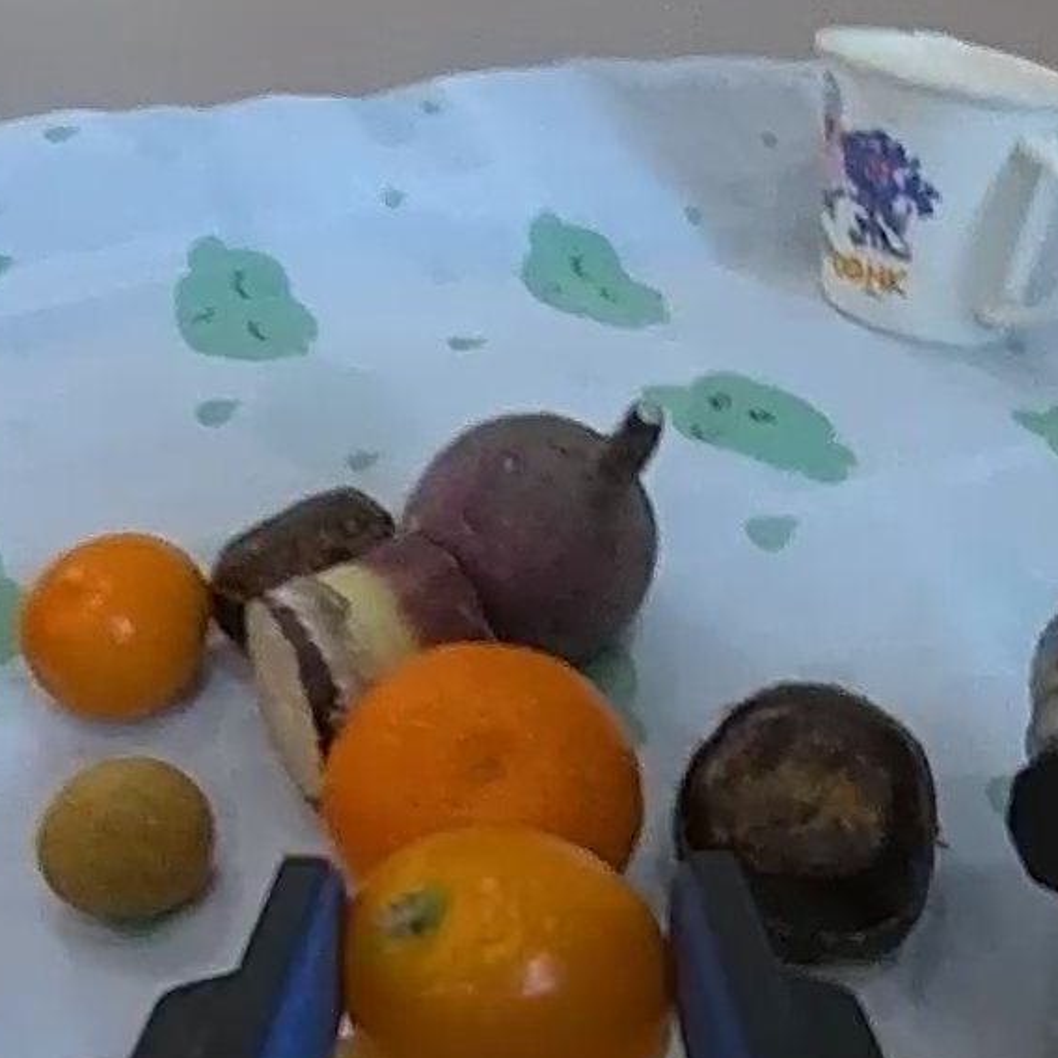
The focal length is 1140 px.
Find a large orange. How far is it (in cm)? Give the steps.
Location: (479, 757)
Opposite edges: (325, 762), (634, 755)
Span in the image = sqrt((634 - 325)^2 + (762 - 755)^2) = 309 px
True span: about 4.5 cm
Distance from the camera = focal length * true span / span in the image = 1140 * 4.5 / 309 = 16.6 cm
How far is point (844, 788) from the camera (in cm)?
16.8
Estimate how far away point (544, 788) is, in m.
0.159
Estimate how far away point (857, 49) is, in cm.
34.8
